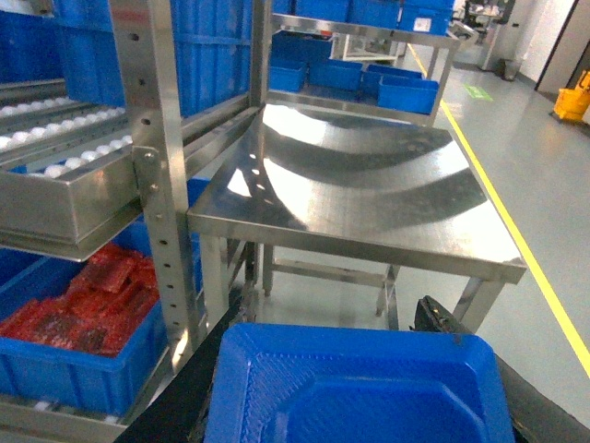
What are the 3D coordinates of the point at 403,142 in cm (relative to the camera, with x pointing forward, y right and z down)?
(97.7, 26.1, -23.2)

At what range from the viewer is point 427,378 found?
6.9 cm

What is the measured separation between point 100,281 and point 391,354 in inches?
41.88

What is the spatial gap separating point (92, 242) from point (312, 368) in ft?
1.562

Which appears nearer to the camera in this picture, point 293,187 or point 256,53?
point 293,187

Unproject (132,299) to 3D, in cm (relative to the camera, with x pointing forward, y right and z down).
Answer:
(95.6, -44.0, 17.7)

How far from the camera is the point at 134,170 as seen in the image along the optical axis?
0.512m

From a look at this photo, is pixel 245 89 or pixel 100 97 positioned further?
pixel 245 89

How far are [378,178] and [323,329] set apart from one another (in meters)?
0.747

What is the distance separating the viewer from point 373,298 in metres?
1.612

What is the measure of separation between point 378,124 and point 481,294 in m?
0.601

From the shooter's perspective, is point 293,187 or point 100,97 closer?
point 293,187

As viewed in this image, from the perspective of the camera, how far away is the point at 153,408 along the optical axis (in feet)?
0.199

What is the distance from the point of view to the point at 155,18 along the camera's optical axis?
409 mm

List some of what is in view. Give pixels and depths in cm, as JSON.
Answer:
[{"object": "roller level", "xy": [55, 139], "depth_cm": 66.1}, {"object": "blue bin", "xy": [55, 373], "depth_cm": 69.3}]

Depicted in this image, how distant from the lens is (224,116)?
907 mm

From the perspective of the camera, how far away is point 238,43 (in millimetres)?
977

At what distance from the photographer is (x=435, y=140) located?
1.015m
